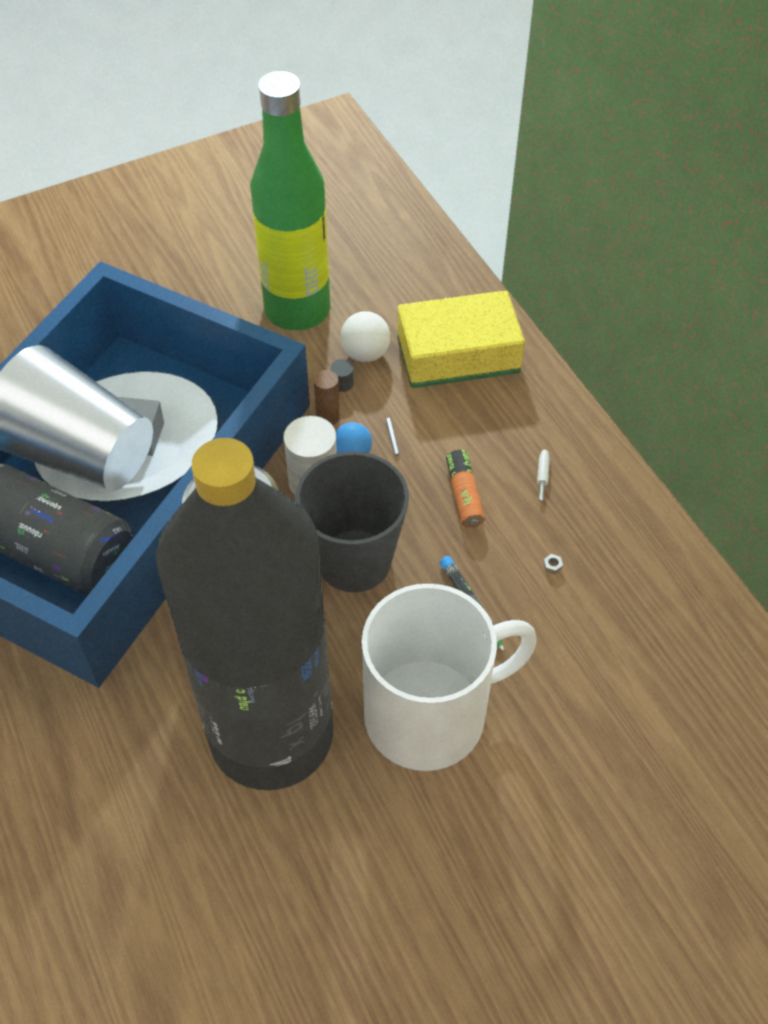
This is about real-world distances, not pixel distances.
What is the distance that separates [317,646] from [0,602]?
25.5 cm

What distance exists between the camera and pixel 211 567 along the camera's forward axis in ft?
1.986

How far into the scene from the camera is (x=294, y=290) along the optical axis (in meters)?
1.013

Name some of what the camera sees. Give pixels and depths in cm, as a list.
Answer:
- ball (353, 438): 94.5 cm
- cap (344, 374): 99.7 cm

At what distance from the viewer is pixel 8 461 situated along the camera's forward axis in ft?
3.170

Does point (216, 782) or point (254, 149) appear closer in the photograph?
point (216, 782)

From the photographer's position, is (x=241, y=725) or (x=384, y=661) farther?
(x=384, y=661)

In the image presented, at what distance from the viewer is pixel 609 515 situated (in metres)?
0.940

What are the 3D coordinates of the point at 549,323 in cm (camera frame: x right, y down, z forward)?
(21.6, -24.6, 154.8)

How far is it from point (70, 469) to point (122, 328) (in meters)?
0.201

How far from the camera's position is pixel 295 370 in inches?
37.21

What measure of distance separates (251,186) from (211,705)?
1.456ft

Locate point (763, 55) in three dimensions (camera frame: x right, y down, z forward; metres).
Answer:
(0.320, -0.384, 1.000)

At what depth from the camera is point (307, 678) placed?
0.706 m

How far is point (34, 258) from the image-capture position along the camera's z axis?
1.106 m

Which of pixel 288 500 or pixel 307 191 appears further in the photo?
pixel 307 191

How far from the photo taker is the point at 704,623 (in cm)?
88.4

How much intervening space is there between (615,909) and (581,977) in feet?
0.161
